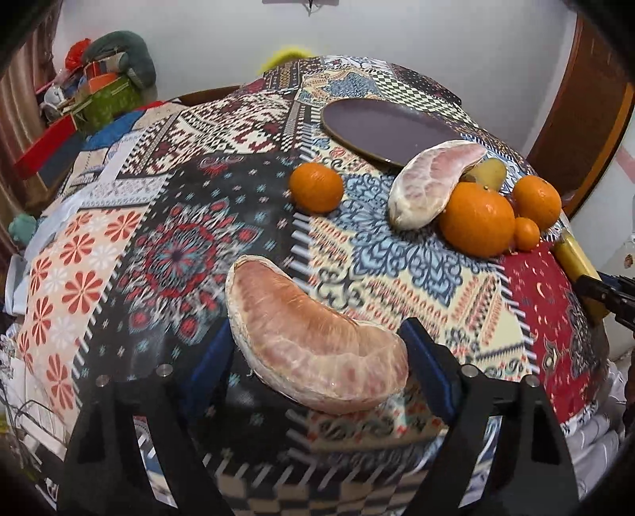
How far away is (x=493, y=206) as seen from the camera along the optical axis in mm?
133

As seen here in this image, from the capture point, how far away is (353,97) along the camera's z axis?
37.8 cm

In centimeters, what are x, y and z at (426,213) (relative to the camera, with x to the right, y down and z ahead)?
(6.8, -2.7, 14.2)

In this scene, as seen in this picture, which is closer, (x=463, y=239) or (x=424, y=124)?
(x=463, y=239)

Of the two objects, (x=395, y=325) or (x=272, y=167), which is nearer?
(x=395, y=325)

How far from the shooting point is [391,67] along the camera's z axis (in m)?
0.529

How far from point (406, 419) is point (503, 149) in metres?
0.477

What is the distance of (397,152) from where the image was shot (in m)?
0.235

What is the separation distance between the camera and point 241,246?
0.140 metres

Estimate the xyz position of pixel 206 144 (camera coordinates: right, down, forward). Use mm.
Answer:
(-118, -117, 219)

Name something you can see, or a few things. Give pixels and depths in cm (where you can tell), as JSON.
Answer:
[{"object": "dark plate", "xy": [381, 127], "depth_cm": 27.2}, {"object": "peeled pomelo wedge", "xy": [314, 341]}]

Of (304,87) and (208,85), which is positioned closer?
(304,87)

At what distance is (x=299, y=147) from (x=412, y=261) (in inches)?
5.81

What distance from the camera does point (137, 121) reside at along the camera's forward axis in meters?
0.612

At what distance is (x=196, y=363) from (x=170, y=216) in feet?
0.429

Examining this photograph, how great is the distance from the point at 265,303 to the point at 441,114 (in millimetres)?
492

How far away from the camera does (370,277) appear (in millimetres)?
134

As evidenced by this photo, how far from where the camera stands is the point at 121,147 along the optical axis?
0.231m
